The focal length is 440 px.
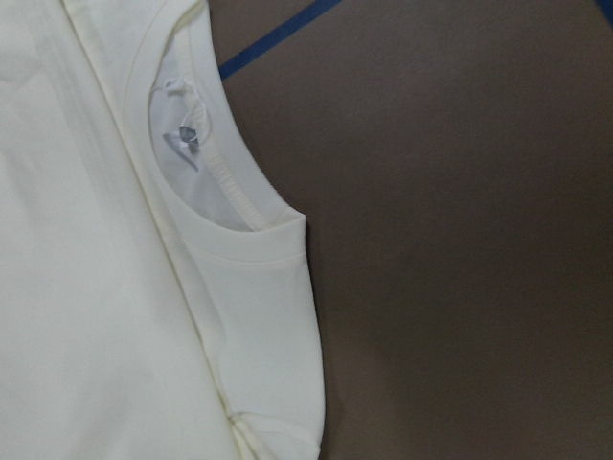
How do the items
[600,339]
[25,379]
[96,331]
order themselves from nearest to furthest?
[600,339], [96,331], [25,379]

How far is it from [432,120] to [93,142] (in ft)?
0.782

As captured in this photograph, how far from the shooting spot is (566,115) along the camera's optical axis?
9.40 inches

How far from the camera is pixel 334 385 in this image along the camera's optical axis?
0.271 meters

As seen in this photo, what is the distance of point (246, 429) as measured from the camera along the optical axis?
0.285 m

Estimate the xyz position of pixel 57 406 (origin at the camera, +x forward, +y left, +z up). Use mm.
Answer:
(332, 188, -134)

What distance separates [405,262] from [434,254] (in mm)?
17

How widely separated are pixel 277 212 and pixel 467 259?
11.7 centimetres

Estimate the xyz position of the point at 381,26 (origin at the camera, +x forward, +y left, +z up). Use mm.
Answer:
(269, -45, 123)

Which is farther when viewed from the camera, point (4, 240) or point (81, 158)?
point (4, 240)

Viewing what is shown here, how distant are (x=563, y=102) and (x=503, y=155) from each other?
0.135 feet

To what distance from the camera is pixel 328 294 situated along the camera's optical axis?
0.274 metres

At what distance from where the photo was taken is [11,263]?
13.65 inches

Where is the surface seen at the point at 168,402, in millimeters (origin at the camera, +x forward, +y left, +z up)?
(303, 95, -119)

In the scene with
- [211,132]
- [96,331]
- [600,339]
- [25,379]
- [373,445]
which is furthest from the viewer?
[25,379]

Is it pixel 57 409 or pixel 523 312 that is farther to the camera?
pixel 57 409

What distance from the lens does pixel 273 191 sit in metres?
0.283

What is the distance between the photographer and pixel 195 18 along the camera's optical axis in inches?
11.95

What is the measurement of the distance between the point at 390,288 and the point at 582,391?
0.370 ft

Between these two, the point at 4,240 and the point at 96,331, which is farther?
the point at 4,240

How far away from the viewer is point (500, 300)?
0.246m

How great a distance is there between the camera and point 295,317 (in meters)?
0.278

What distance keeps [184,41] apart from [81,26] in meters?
0.094
